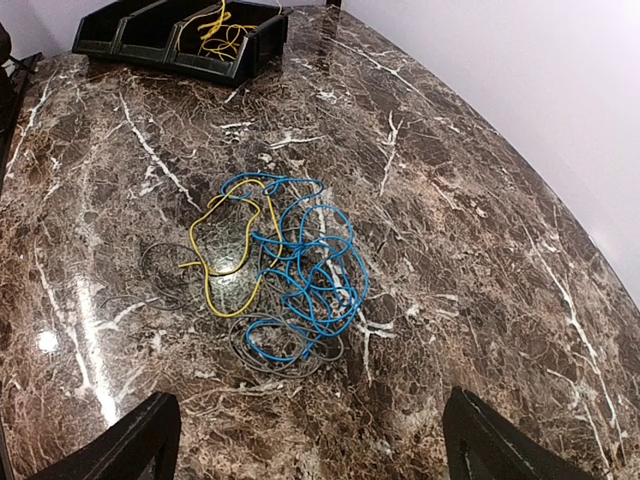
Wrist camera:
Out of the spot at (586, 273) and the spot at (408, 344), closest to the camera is the spot at (408, 344).
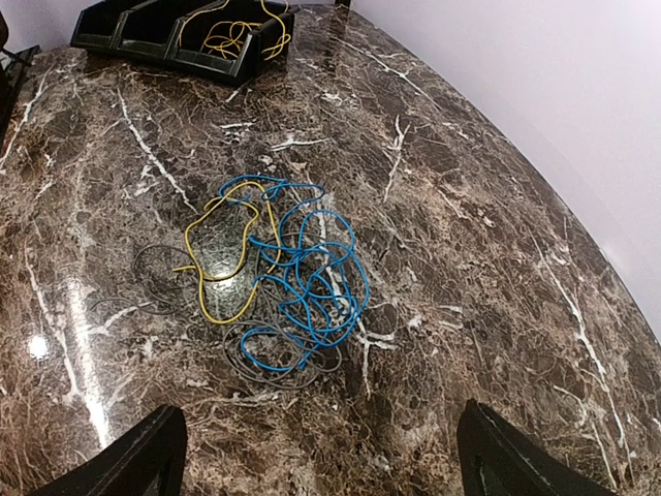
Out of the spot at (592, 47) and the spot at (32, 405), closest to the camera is the spot at (32, 405).
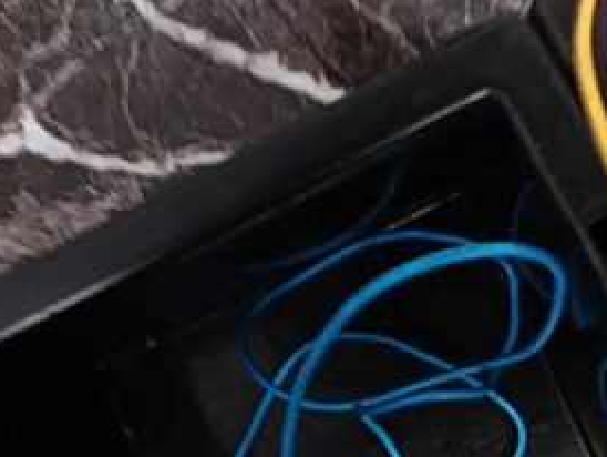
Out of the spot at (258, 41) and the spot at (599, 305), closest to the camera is the spot at (599, 305).
